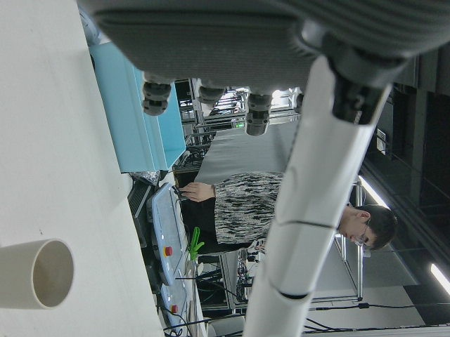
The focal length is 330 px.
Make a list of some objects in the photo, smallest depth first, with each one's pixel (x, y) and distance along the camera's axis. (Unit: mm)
white cup: [39, 274], 406 mm
light blue box: [142, 142], 779 mm
red emergency stop button: [168, 251], 1004 mm

